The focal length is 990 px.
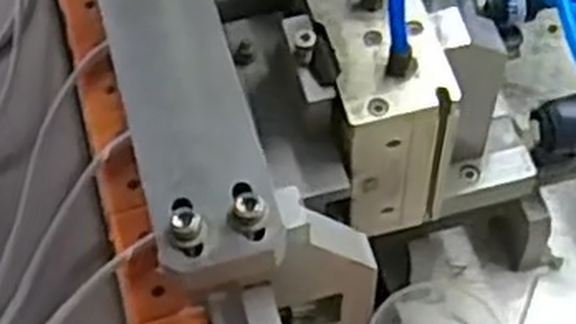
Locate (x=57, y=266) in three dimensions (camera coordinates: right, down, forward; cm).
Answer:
(-9.8, 4.4, 41.3)

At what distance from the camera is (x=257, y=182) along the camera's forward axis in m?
0.318

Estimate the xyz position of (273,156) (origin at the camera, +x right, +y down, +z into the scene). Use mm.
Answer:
(-6, -2, 377)

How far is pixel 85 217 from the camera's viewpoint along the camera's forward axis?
42.0 cm

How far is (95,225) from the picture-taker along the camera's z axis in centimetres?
42.0

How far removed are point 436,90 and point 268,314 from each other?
10.1cm

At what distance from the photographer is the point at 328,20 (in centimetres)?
37.7

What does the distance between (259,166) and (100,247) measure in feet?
0.409

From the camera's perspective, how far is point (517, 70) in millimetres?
584

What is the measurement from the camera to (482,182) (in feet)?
1.464

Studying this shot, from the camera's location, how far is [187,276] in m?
0.308

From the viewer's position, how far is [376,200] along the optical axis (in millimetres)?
407

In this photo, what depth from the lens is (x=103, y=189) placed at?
417 mm

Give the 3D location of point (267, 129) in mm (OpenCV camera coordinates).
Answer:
(-8, -12, 382)
